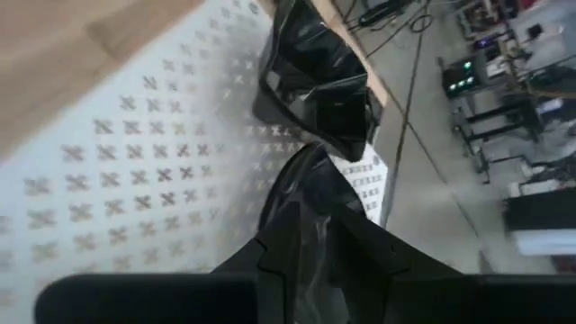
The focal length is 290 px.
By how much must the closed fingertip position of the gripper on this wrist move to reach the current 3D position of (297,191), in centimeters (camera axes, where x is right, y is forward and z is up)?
(-0.6, 4.2, 0.4)

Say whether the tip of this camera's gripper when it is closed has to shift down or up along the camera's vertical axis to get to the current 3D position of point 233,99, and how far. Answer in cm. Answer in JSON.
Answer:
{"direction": "up", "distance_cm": 5.7}

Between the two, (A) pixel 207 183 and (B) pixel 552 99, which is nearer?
(A) pixel 207 183

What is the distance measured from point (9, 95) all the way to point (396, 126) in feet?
9.890

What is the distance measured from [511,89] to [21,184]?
5613 millimetres

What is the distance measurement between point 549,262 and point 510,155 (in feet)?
5.559

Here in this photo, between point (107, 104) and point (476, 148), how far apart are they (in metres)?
5.477

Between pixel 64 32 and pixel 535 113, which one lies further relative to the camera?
pixel 535 113

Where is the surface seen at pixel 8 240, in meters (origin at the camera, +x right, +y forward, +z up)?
(-0.090, 0.093, -0.025)

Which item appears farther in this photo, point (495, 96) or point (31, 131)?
point (495, 96)

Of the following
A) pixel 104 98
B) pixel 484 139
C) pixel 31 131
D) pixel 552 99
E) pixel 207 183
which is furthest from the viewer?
pixel 484 139

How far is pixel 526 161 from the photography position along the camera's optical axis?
178.45 inches

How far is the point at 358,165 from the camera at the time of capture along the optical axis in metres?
0.258

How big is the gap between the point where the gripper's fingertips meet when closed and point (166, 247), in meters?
0.069

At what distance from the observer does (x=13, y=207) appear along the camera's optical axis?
9.5cm

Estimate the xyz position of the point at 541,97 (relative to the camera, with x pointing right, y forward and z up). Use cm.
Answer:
(347.4, 397.0, 90.0)

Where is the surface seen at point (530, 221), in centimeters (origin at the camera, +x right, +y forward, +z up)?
(377.7, 450.7, -91.9)

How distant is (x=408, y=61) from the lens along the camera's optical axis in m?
3.671

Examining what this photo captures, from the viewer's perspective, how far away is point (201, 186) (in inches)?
5.76

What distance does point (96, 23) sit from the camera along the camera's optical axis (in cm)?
26.2

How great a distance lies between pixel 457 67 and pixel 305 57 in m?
5.436

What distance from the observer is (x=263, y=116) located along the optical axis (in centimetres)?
18.5

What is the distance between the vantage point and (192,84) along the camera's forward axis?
157mm

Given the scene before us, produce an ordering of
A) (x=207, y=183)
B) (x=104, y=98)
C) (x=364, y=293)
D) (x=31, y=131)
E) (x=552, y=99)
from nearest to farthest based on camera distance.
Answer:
(x=364, y=293)
(x=104, y=98)
(x=207, y=183)
(x=31, y=131)
(x=552, y=99)

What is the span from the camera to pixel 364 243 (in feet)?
0.239

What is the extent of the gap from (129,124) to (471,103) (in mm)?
5670

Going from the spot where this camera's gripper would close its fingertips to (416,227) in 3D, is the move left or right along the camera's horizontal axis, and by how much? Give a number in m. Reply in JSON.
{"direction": "right", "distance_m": 1.162}
